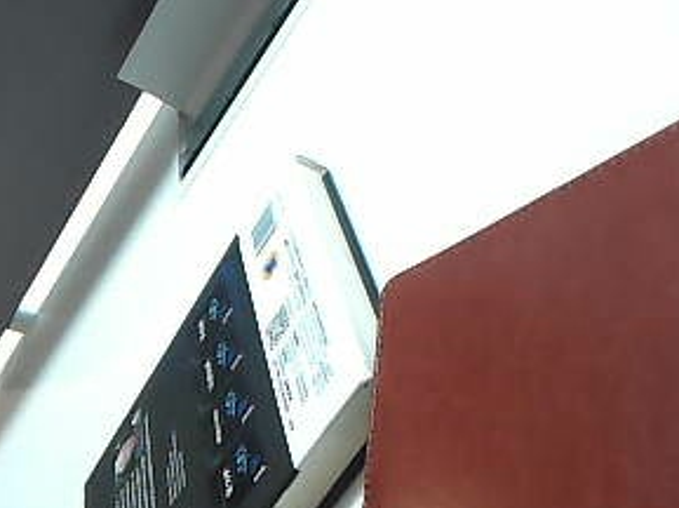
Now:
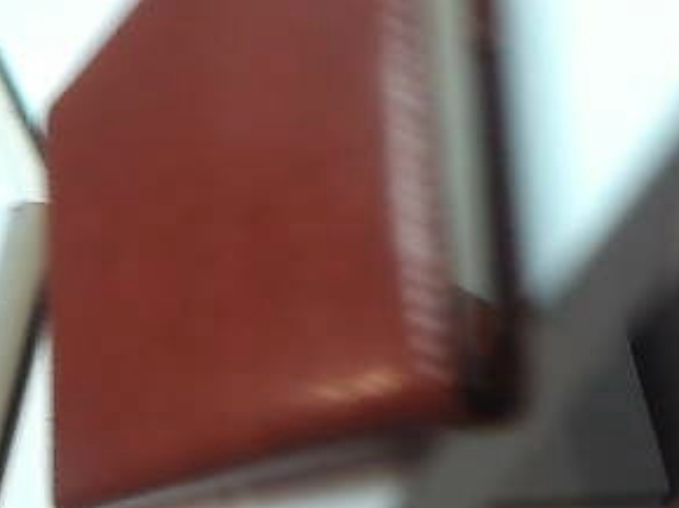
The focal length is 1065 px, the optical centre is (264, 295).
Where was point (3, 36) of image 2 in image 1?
[345, 165]
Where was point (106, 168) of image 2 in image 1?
[543, 423]
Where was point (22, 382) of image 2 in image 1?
out of view
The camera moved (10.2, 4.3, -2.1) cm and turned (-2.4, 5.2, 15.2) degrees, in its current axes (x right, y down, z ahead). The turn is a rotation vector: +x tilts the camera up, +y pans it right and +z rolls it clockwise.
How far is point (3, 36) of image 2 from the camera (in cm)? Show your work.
Same point in image 1: (345, 165)
Lens distortion: small
With the camera's turn undone = (345, 165) rotated by (2.4, -5.2, -15.2) degrees = (207, 116)
Disparity in x = 207 − 3 = 204 px
Pixels from centre = 207 − 264 = -57 px
Depth = (focal length × move right − pixels from centre × move ahead) ÷ disparity = (1065 × 10.2 − (-57) × (-2.1)) ÷ 204 = (10863 − 119.7) ÷ 204 = 10743.3 ÷ 204 = 52.7 cm
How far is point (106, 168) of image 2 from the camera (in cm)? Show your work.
Same point in image 1: (543, 423)
Lens distortion: small
With the camera's turn undone = (543, 423) rotated by (2.4, -5.2, -15.2) degrees = (460, 313)
Disparity in x = 460 − 106 = 354 px
Pixels from centre = 460 − 264 = 196 px
Depth = (focal length × move right − pixels from centre × move ahead) ÷ disparity = (1065 × 10.2 − 196 × (-2.1)) ÷ 354 = (10863 − (-411.6)) ÷ 354 = 11274.6 ÷ 354 = 31.8 cm
